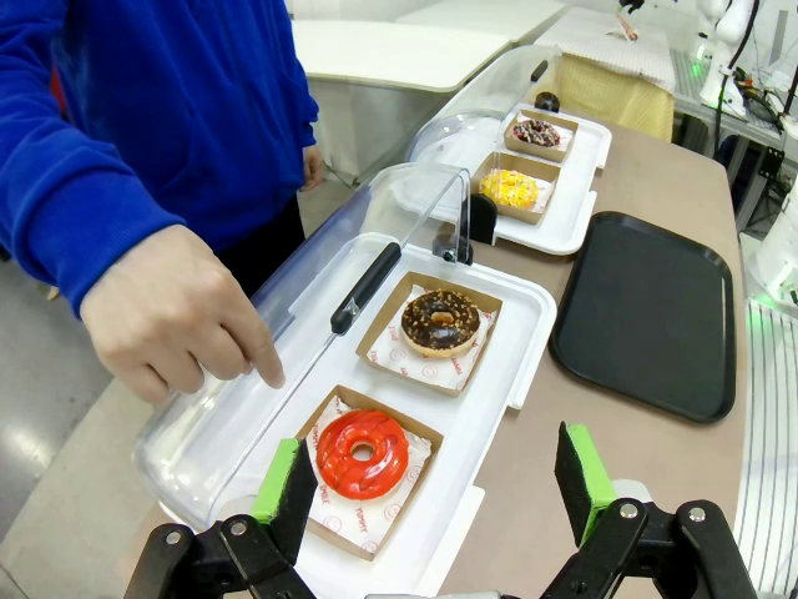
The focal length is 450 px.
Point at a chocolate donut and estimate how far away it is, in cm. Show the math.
Pixel: (442, 318)
Endpoints: (402, 324), (479, 324)
Size in the image = 479 - 402 = 77 px
Real size ≈ 9.1 cm
Depth = focal length * real size / size in the image = 450 * 9.1 / 77 = 53.2 cm
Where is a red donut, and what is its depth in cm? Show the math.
Pixel: (355, 479)
Endpoints: (317, 454), (408, 454)
Size in the image = 408 - 317 = 91 px
Real size ≈ 8.8 cm
Depth = focal length * real size / size in the image = 450 * 8.8 / 91 = 43.5 cm
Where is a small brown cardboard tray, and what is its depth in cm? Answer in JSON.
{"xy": [486, 302], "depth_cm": 55.7}
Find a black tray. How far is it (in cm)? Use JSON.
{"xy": [644, 327], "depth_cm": 54.8}
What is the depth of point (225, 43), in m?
0.542
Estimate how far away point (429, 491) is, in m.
0.423
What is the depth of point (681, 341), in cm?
53.2
